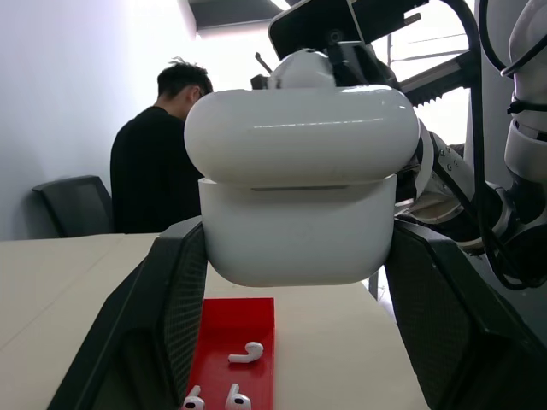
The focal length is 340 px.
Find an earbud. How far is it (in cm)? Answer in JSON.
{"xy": [255, 349], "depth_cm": 30.2}
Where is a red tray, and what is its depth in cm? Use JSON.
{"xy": [211, 366], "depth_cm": 30.0}
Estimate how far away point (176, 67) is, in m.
1.00
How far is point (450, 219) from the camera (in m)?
0.28
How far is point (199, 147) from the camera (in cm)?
7.4
